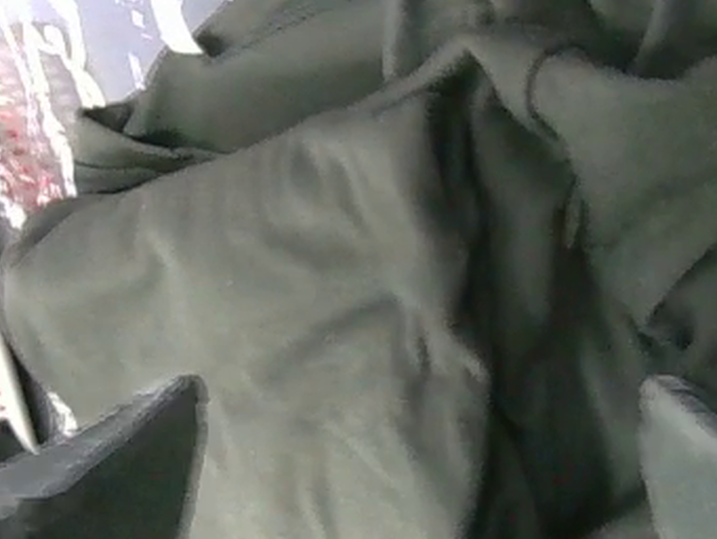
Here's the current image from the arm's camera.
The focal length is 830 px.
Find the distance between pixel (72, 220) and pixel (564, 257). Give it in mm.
Straight line: 150mm.
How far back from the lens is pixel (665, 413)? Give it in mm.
Somewhere near 131mm.
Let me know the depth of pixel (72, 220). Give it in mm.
Roughly 239mm.
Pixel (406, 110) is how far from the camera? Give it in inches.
Close to 6.0in.
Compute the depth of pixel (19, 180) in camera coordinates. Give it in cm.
I'd estimate 44.5cm.
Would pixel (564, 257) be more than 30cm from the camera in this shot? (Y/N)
N
